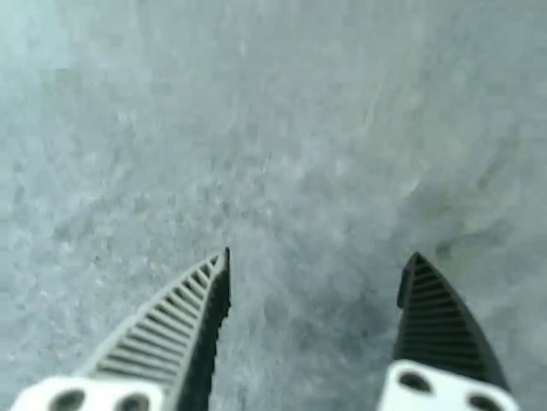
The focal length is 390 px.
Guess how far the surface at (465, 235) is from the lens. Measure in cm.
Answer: 17.9 cm.
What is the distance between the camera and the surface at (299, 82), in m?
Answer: 0.206 m.
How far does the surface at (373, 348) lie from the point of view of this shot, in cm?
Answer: 16.6 cm.
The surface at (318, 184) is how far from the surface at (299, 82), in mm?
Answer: 59 mm.
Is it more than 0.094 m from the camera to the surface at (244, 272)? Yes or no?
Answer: Yes.
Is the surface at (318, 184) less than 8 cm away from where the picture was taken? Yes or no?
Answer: No.
